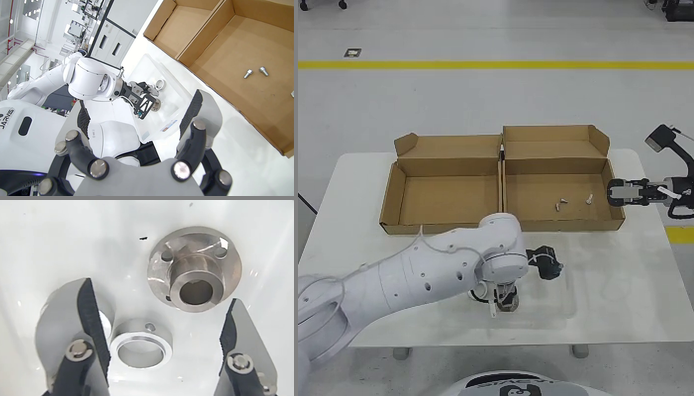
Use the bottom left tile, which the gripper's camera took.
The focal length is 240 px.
**Question:** Give me the width of the flanged metal hub located at (194, 268), please. Use centimetres.
**Answer:** 5.5 cm

**Question:** How far is the flanged metal hub located at (194, 268) from me, looking through this camera? Use centimetres.
**Answer:** 12.3 cm

